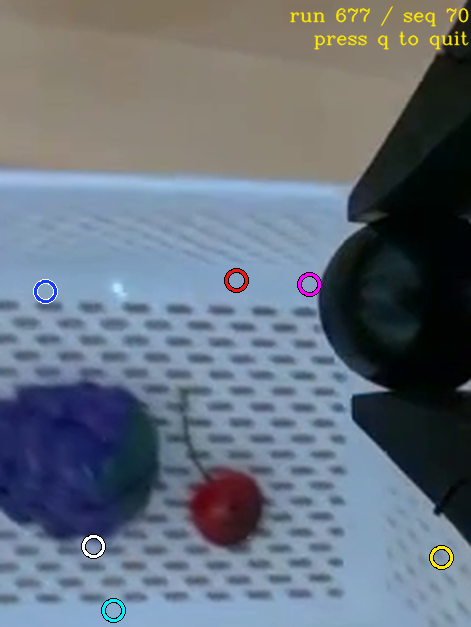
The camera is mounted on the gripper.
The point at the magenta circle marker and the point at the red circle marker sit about 26 mm from each other.
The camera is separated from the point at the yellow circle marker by 199 mm.
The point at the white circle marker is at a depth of 242 mm.
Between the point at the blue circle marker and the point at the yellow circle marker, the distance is 153 mm.
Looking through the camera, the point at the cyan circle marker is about 243 mm away.
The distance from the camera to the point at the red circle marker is 250 mm.
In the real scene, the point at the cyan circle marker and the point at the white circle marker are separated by 24 mm, point to point.
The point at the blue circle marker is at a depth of 243 mm.
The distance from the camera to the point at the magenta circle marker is 252 mm.
